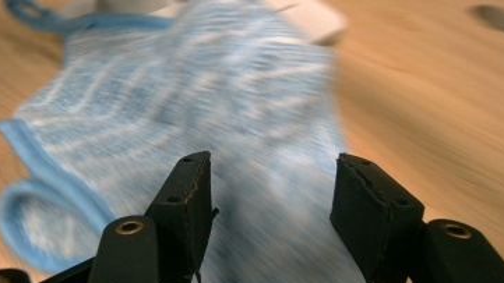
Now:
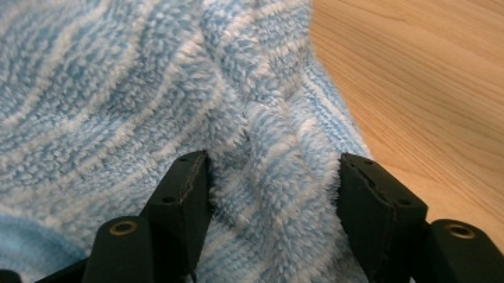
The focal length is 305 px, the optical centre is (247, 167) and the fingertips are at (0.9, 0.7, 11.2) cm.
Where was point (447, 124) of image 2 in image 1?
[445, 162]
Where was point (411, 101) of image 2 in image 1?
[414, 141]
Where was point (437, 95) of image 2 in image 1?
[436, 137]
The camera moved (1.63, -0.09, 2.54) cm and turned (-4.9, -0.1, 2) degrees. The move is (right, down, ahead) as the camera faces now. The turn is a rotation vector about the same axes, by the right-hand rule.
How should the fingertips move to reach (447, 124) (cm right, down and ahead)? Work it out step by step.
Match in image 1: (445, 162)
Lens distortion: small
Without the rotation = (445, 162) rotated by (4.9, 0.1, -2) degrees = (446, 129)
Parallax in y = 129 - 124 = 5 px, too small to triangulate
Depth by eye ~ 14.5 cm
Right of the camera = (x - centre x) * depth / focal length = (447 - 247) * 14.5 / 305 = 9.5 cm
Down from the camera = (y - centre y) * depth / focal length = (124 - 167) * 14.5 / 305 = -2.0 cm
Offset = (right, down, depth) - fingertips = (9.5, -2.0, 14.5) - (0.9, 0.7, 11.2) = (8.6, -2.7, 3.3) cm
Between the fingers? no
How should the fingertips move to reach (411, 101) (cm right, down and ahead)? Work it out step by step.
Match in image 1: (414, 141)
Lens distortion: small
Without the rotation = (414, 141) rotated by (4.9, 0.1, -2) degrees = (415, 109)
Parallax in y = 109 - 101 = 8 px, too small to triangulate
Depth by eye ~ 15.1 cm
Right of the camera = (x - centre x) * depth / focal length = (411 - 247) * 15.1 / 305 = 8.1 cm
Down from the camera = (y - centre y) * depth / focal length = (101 - 167) * 15.1 / 305 = -3.3 cm
Offset = (right, down, depth) - fingertips = (8.1, -3.3, 15.1) - (0.9, 0.7, 11.2) = (7.2, -4.0, 3.9) cm
Between the fingers? no
